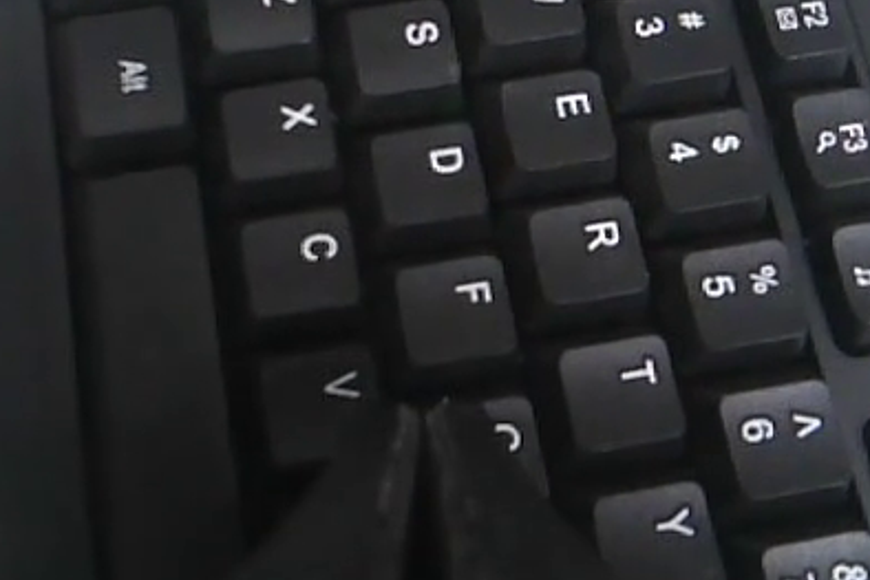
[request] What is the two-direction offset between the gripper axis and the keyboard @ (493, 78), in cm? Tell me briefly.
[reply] It's 1.1 centimeters right and 4.1 centimeters up.
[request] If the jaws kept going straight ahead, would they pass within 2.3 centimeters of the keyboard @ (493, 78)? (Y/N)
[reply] N
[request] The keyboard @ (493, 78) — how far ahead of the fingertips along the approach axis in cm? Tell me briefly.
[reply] Close to 5.1 centimeters.
